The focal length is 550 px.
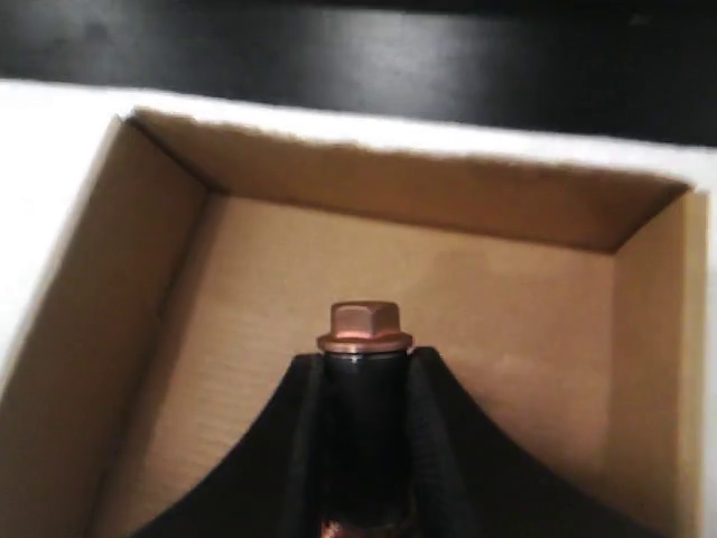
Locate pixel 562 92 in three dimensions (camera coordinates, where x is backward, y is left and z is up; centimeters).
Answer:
(-22.1, -8.0, 6.1)

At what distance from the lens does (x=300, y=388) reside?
0.10 metres

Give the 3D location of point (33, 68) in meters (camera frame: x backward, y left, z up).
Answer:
(-0.254, 0.153, 0.081)

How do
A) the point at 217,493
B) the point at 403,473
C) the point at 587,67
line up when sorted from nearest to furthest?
the point at 217,493 → the point at 403,473 → the point at 587,67

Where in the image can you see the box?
[504,304]

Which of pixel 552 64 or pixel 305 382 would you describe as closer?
pixel 305 382

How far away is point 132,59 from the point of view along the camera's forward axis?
0.25 meters

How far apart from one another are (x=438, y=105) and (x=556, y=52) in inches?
2.16

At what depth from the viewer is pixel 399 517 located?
0.347 feet

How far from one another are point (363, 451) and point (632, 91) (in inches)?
7.35

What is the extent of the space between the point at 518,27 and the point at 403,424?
0.19 metres

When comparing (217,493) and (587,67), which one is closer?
(217,493)

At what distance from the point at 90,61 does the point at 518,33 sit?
0.638ft

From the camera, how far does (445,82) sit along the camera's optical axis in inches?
9.11

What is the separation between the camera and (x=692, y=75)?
8.65 inches

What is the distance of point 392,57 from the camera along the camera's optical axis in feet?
0.78

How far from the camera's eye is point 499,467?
79mm

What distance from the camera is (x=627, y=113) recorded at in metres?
0.22
